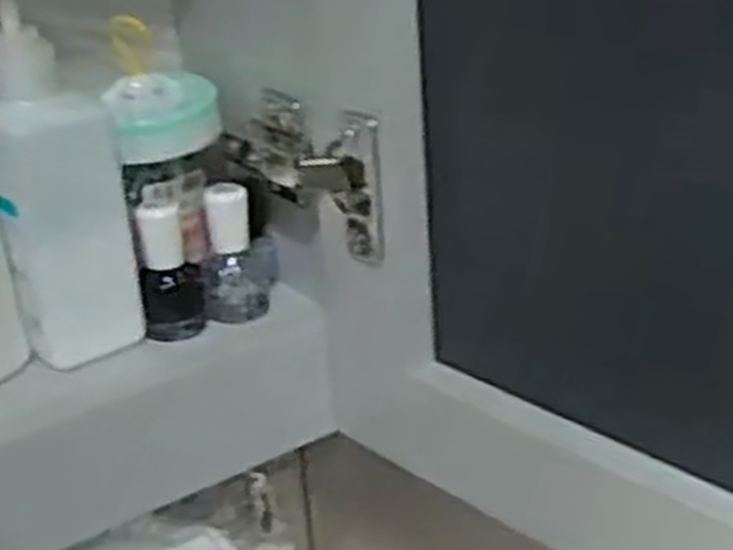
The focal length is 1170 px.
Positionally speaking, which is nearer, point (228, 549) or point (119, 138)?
point (119, 138)

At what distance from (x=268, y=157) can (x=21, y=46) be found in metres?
0.115

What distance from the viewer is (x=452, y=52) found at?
0.460 meters

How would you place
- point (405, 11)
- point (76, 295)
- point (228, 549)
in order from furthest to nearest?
point (228, 549) > point (76, 295) > point (405, 11)

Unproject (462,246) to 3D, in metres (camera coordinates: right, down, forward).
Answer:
(0.040, -0.011, 0.487)

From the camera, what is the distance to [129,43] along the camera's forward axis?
523 mm

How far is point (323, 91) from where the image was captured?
479mm

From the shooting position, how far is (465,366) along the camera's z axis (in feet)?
1.651

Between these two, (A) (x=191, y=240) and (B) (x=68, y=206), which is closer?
(B) (x=68, y=206)

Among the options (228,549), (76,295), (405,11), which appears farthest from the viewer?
(228,549)

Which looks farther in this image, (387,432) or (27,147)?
(387,432)

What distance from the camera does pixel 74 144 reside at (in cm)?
45.7

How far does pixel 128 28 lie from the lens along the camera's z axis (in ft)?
1.711

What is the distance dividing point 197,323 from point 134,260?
0.040 m

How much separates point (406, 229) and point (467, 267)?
0.110ft

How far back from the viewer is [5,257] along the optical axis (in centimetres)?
48.4

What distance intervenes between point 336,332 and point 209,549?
130mm

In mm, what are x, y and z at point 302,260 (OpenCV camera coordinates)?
(-29, -7, 533)

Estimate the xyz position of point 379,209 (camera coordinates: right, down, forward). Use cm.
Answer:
(0.5, -2.6, 47.4)

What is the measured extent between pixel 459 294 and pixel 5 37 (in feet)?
0.707

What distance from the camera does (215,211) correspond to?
1.681ft

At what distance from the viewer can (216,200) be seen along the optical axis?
0.509 meters

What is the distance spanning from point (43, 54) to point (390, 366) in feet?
0.652
